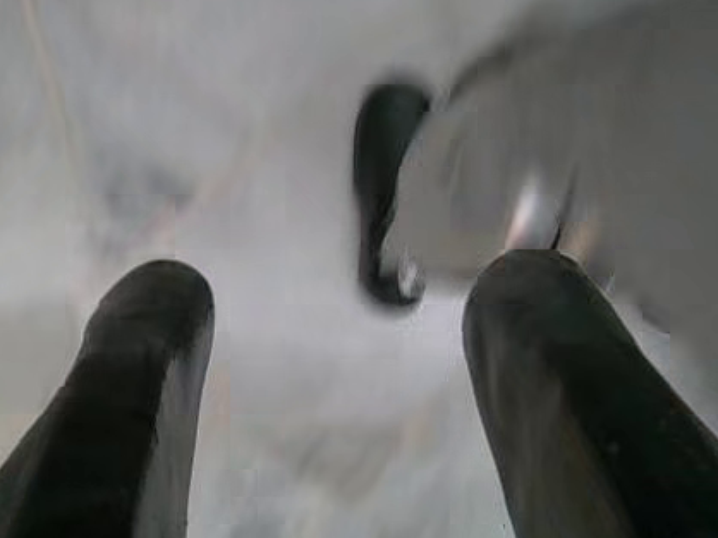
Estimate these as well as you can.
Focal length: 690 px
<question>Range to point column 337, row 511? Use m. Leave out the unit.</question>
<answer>0.674</answer>
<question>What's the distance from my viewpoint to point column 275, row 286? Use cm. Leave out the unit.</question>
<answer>60.5</answer>
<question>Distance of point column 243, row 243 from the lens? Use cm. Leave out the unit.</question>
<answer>59.3</answer>
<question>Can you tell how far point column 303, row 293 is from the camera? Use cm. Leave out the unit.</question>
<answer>60.7</answer>
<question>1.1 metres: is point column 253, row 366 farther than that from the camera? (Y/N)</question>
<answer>N</answer>
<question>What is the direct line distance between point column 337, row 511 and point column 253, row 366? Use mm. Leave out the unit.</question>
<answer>174</answer>
